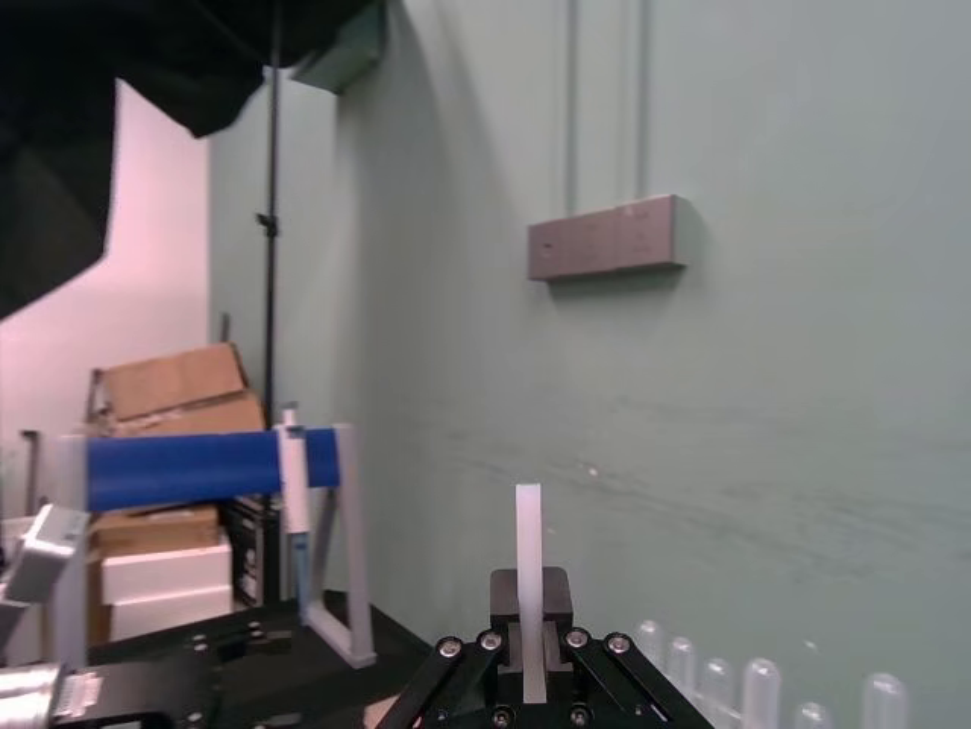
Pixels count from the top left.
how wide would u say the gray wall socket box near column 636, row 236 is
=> 86 mm
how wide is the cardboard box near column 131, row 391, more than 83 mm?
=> yes
